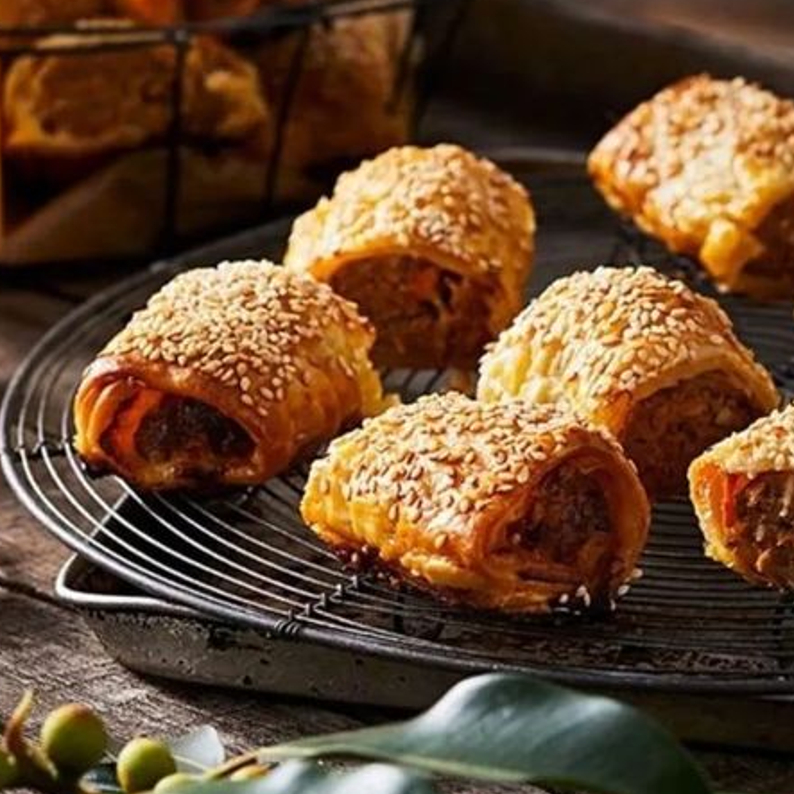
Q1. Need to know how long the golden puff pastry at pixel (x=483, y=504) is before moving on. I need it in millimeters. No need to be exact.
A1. 78 mm.

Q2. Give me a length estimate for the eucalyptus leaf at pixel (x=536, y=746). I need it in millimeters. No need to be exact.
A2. 87 mm.

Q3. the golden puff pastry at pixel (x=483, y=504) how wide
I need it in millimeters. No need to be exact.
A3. 46 mm.

